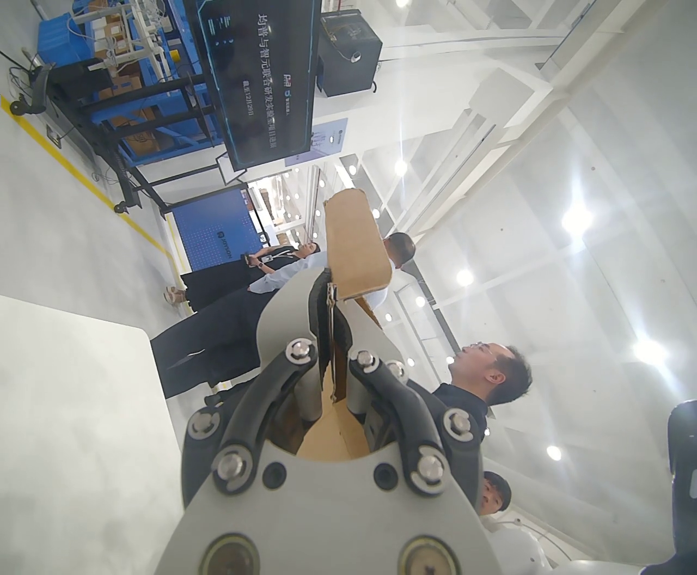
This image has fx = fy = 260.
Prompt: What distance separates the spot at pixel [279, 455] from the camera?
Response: 0.06 metres

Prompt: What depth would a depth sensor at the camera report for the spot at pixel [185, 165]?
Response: 2.79 metres

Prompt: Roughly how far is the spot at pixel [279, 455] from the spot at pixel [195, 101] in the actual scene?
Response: 2.70 metres

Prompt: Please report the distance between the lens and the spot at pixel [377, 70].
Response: 3.23 metres

